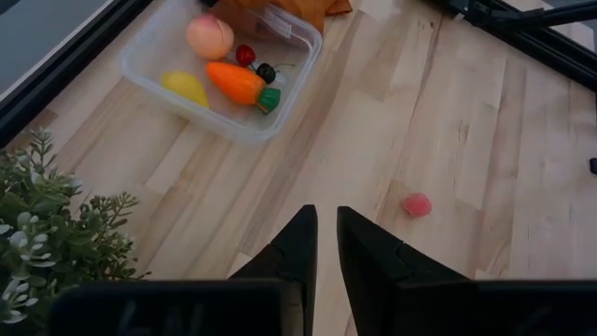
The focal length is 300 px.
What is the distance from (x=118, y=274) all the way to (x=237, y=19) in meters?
0.321

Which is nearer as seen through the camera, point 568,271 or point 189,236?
point 189,236

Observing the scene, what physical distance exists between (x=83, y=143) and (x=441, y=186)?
16.82 inches

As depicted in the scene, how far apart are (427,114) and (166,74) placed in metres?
0.353

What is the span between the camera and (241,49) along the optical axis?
0.381m

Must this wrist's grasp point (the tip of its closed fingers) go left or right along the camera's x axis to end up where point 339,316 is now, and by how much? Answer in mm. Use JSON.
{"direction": "right", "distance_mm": 29}

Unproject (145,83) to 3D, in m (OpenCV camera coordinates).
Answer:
(-0.146, -0.082, 0.281)

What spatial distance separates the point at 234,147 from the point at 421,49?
35.0 centimetres

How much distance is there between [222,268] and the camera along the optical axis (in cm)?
30.0

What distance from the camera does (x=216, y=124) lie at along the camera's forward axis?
0.291m

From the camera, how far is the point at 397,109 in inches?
16.97

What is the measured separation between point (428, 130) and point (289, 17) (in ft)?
0.801

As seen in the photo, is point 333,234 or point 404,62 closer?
point 333,234

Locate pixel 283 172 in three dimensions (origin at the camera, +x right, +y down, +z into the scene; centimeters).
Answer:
(-2.1, 0.1, 35.4)

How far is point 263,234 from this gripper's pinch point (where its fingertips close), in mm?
223

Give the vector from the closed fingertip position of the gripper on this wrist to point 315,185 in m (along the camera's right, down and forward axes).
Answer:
(0.008, -0.002, 0.248)

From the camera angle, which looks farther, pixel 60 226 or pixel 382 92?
pixel 382 92

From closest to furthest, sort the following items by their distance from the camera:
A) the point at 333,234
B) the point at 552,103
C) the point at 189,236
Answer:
the point at 189,236
the point at 333,234
the point at 552,103

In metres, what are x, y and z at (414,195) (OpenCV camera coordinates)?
(0.143, 0.031, 0.379)

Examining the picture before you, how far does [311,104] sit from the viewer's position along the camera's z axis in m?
0.398

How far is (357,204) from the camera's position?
36.2 cm

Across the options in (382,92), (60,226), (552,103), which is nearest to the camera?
(60,226)

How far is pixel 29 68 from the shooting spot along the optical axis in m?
0.316

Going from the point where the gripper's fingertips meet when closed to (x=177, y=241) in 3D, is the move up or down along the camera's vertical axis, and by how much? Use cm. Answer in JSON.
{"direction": "down", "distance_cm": 5.0}

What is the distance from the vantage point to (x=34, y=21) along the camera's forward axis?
0.337m

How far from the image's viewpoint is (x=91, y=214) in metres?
0.177

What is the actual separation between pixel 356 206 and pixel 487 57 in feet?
1.282
